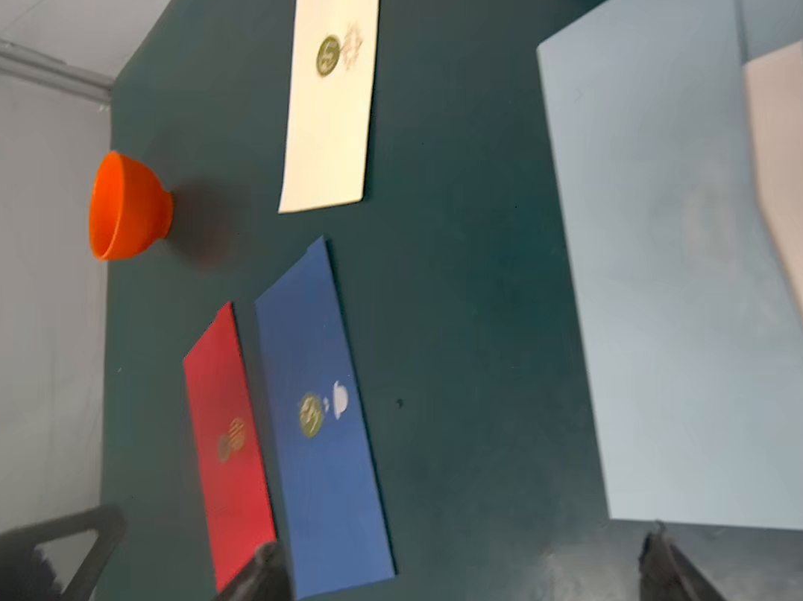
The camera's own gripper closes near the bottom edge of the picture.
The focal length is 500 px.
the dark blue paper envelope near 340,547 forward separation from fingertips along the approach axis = 16.4 cm
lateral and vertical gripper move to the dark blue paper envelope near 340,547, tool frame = 7.7 cm to the left; 20.4 cm down
